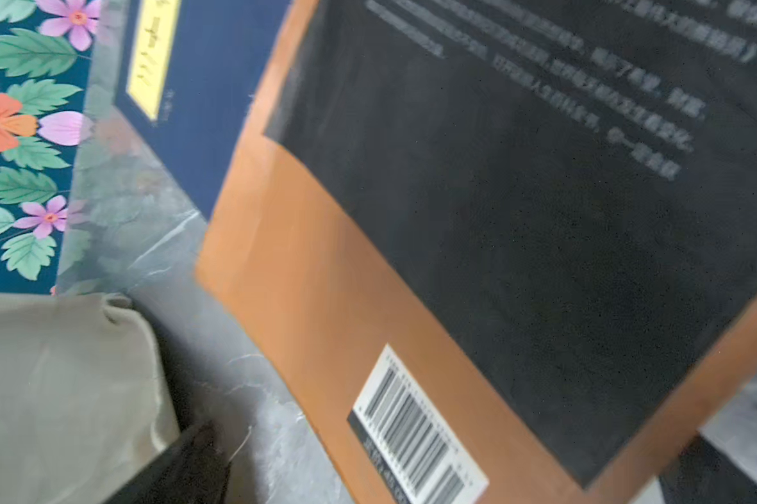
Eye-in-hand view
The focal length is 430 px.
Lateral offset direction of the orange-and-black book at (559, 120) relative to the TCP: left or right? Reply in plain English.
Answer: Looks like right.
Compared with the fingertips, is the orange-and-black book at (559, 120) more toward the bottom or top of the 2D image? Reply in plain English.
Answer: The orange-and-black book at (559, 120) is closer to the top edge than the fingertips.
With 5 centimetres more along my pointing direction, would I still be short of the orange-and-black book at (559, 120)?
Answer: no
